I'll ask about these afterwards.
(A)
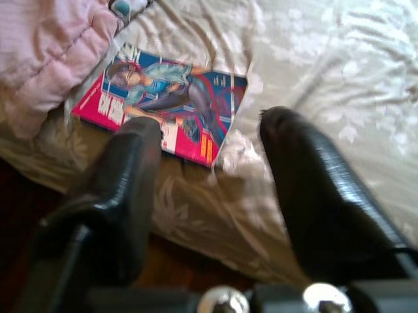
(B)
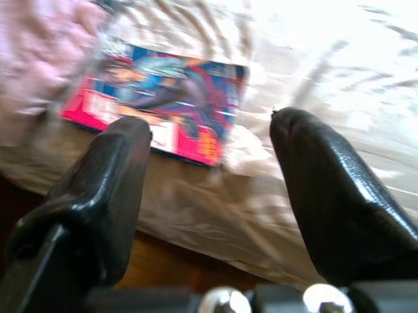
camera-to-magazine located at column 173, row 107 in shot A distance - 368 millimetres.
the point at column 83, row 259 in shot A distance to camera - 62 millimetres.
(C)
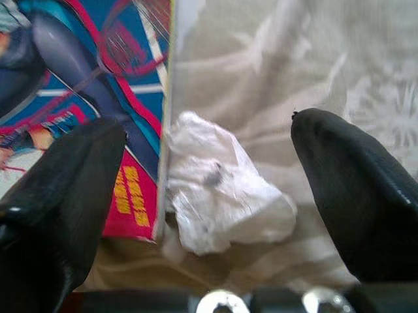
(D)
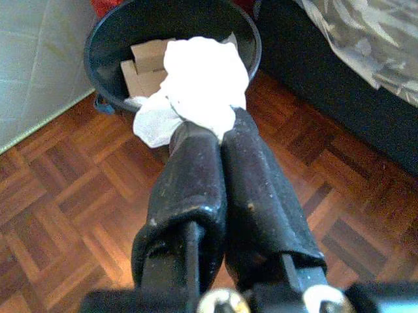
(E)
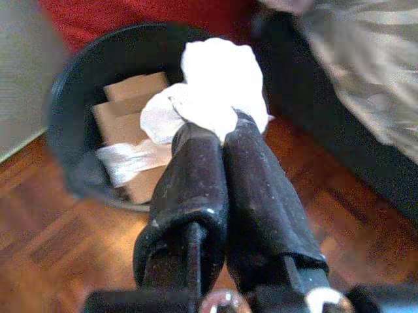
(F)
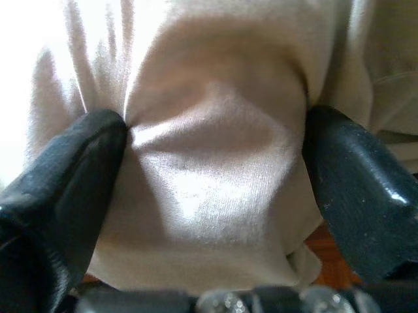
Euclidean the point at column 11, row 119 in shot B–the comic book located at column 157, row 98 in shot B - 181 millimetres.
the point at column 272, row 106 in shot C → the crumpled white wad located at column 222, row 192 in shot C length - 56 millimetres.
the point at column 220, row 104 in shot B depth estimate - 336 millimetres.
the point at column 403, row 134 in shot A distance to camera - 377 millimetres.
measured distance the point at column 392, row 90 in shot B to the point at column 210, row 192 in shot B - 302 millimetres.
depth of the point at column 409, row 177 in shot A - 342 millimetres.
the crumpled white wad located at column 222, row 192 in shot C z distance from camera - 113 millimetres.
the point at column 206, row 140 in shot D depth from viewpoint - 64 millimetres.
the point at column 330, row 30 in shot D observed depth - 518 millimetres.
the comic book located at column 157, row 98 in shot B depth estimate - 345 millimetres.
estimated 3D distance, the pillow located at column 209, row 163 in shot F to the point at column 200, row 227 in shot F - 20 millimetres.
